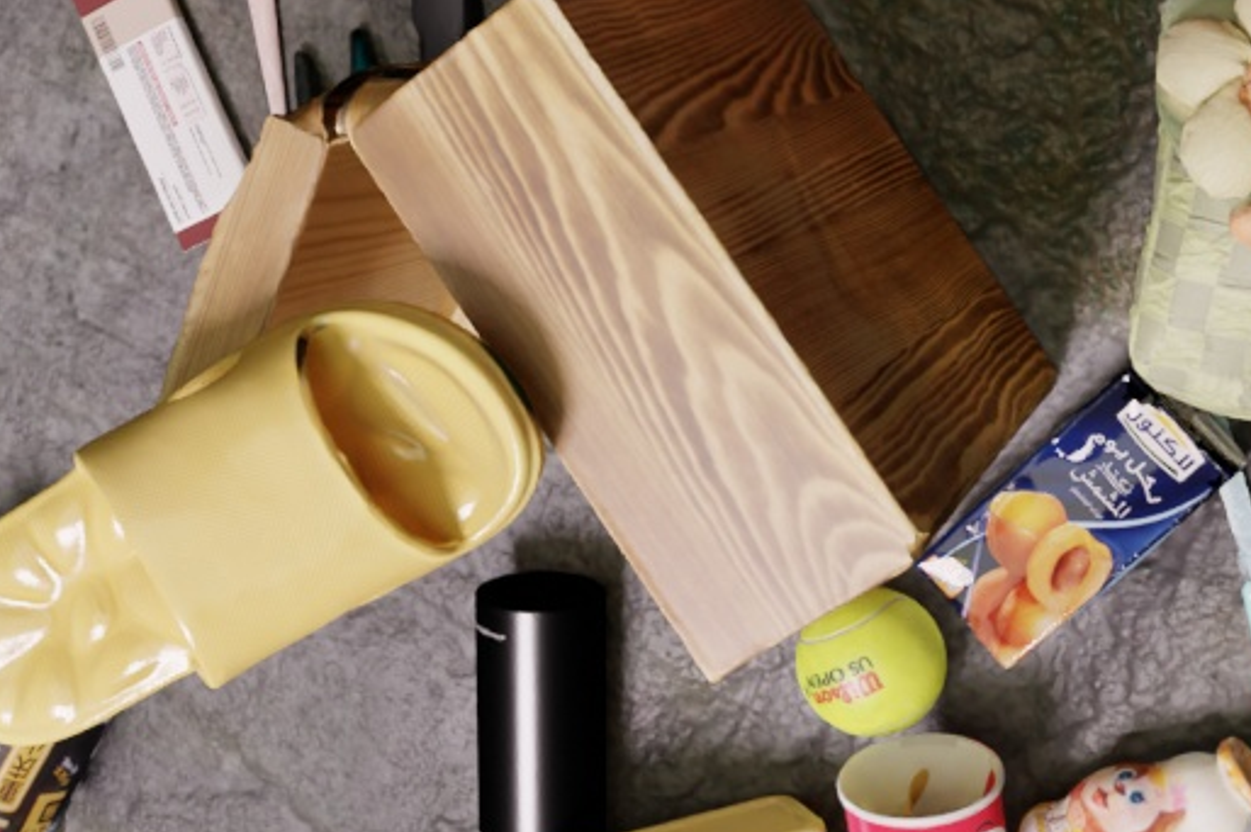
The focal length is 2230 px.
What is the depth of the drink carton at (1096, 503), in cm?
94.1
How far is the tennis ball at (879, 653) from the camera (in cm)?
97.9
